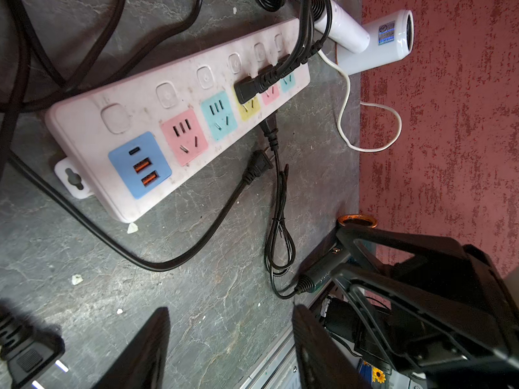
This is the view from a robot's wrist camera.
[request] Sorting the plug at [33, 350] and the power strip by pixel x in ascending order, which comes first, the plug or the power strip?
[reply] the plug
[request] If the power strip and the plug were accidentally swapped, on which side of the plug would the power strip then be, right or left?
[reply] left
